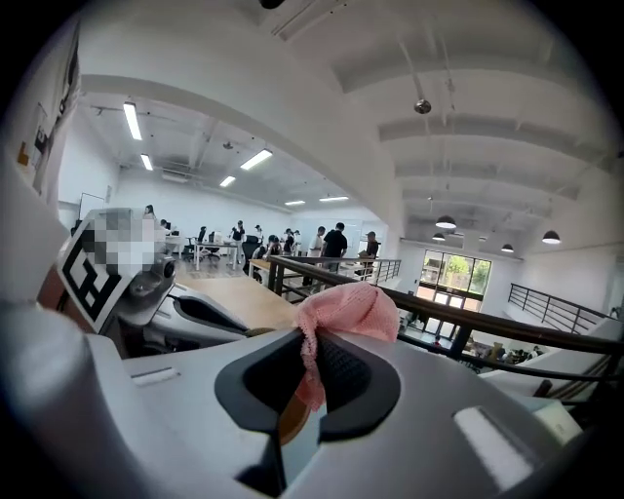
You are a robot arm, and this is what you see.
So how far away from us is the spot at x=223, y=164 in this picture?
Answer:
4.68m.
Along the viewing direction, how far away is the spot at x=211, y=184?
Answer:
5.25m.
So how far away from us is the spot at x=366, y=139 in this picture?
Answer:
2.39m.
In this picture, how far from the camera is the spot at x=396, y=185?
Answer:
4.27m.
